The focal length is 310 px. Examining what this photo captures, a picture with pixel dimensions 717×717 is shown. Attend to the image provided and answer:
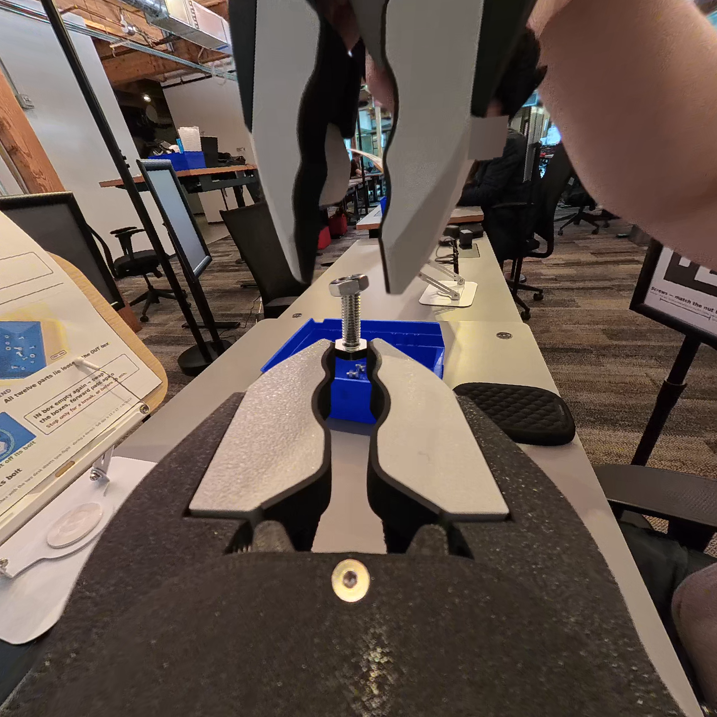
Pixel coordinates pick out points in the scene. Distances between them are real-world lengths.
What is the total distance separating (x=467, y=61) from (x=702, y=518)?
682 millimetres

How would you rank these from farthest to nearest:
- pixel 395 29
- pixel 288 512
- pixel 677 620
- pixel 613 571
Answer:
pixel 677 620 → pixel 613 571 → pixel 395 29 → pixel 288 512

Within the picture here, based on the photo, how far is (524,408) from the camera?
50.8 cm

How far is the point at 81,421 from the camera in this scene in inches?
13.75

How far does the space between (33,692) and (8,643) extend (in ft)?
1.60

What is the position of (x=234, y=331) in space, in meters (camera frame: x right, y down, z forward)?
(-1.063, -0.222, 2.636)

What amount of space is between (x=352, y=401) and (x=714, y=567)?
487 mm

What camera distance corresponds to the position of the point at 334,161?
5.55 inches

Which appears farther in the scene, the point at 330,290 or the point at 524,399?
the point at 524,399

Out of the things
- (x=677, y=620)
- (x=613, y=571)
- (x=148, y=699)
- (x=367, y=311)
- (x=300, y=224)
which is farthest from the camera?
(x=367, y=311)

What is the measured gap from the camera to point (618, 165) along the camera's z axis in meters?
0.21

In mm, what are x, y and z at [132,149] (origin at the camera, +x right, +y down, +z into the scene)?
(-3342, -3075, 4581)

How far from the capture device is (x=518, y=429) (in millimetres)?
470

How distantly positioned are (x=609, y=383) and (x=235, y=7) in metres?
2.04

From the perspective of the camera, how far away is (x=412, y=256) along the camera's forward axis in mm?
107

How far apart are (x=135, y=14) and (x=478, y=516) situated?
655.3 centimetres

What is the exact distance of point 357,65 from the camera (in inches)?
5.04

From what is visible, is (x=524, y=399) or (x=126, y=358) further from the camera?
(x=524, y=399)

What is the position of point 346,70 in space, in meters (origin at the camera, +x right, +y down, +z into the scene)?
(-0.004, -0.103, 0.113)

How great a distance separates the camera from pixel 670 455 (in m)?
1.24

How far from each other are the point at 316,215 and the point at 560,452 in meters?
0.49

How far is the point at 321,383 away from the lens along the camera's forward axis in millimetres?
99

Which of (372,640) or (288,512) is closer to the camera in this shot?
(372,640)
